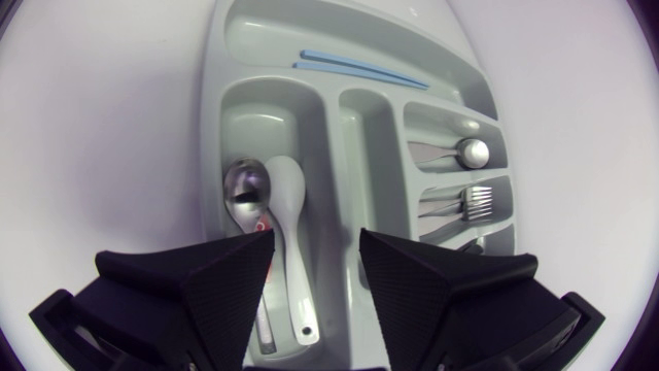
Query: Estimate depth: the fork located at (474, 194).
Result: 249 mm
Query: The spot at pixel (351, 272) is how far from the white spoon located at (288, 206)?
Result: 53 mm
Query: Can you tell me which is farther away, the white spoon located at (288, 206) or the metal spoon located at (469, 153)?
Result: the metal spoon
